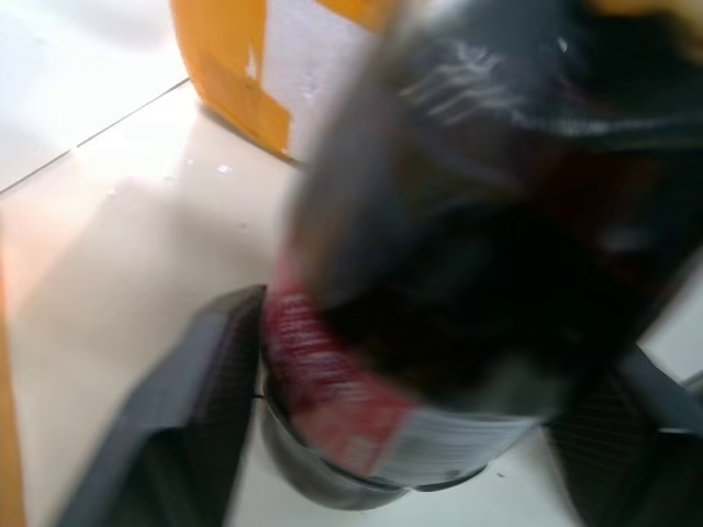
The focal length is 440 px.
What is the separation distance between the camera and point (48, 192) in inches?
6.44

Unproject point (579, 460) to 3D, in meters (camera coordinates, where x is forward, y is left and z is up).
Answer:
(0.071, -0.038, -0.033)

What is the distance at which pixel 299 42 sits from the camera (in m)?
0.150

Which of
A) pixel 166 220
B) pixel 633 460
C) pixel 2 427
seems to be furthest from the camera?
pixel 166 220

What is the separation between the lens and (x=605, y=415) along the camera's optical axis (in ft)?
0.216

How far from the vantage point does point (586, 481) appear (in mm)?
70

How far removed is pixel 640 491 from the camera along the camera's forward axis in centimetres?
6.1

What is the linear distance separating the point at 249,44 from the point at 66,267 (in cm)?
10.4

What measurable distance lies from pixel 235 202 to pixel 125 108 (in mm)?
72

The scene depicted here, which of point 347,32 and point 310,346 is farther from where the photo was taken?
point 347,32

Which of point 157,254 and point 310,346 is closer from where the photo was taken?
point 310,346

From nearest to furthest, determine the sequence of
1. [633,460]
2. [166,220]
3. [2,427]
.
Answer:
[633,460], [2,427], [166,220]

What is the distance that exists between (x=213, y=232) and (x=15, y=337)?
0.072 meters

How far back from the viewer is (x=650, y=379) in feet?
0.213

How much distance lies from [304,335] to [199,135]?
16.0 cm

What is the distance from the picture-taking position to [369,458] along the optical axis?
0.215 ft

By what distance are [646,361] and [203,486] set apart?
0.233 feet

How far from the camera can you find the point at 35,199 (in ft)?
0.529

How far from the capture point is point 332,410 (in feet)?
0.212

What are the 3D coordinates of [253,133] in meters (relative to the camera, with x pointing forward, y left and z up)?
(0.196, 0.045, 0.060)

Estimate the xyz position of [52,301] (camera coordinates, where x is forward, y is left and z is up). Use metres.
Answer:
(0.142, 0.100, -0.012)

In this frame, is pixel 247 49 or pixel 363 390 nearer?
pixel 363 390

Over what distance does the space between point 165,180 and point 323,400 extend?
144 millimetres
